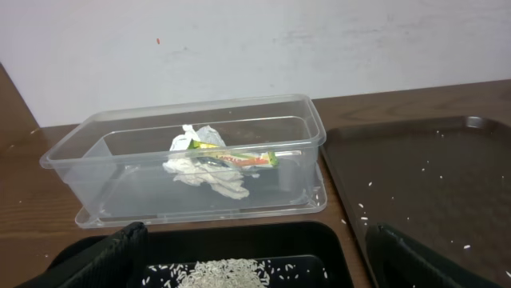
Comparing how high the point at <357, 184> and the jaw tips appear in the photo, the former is higher.
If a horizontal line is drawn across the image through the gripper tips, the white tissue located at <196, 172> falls above it.
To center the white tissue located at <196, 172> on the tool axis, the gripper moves 7 cm to the left and 8 cm down.
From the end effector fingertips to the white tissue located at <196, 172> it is 20 cm.
